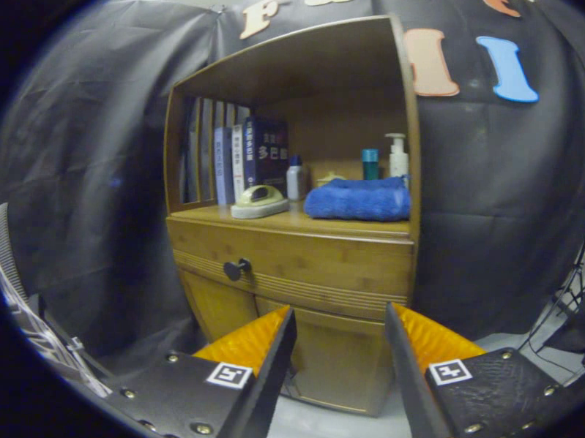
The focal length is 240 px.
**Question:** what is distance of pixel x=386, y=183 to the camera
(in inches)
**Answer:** Roughly 15.1 inches.

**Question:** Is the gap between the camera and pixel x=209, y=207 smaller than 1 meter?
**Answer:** Yep

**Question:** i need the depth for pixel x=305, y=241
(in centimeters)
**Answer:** It's about 34.6 centimeters away.

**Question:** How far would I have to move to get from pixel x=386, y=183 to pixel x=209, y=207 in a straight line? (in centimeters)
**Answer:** It comes to 46.7 centimeters.

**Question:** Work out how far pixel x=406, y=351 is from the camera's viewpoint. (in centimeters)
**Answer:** Estimated at 8.1 centimeters.

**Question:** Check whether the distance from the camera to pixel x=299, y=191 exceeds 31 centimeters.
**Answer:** Yep

